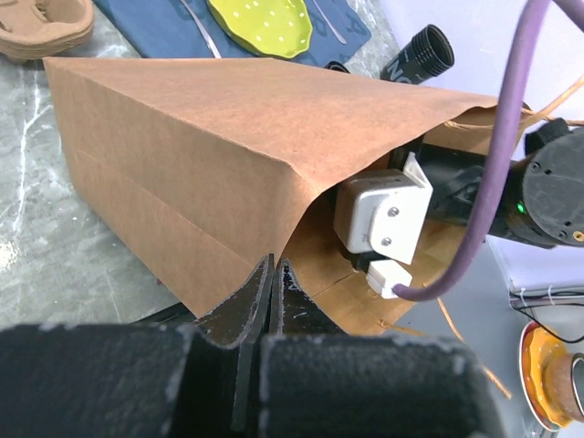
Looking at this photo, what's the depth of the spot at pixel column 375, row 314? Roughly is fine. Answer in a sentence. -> I'd estimate 23 centimeters.
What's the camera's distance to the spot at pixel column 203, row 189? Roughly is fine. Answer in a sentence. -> It's about 16 centimeters away.
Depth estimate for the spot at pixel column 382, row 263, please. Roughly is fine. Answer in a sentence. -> The camera is 21 centimeters from the spot at pixel column 382, row 263.
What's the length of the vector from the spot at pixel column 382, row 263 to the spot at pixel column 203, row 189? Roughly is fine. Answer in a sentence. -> I'd say 11 centimeters.
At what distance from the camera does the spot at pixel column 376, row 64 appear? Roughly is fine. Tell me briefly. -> Approximately 75 centimeters.
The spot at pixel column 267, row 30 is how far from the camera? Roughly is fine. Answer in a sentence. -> I'd estimate 57 centimeters.
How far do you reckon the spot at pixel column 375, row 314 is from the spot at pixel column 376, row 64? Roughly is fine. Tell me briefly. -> Estimated: 67 centimeters.
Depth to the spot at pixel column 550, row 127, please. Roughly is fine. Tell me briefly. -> 18 centimeters.
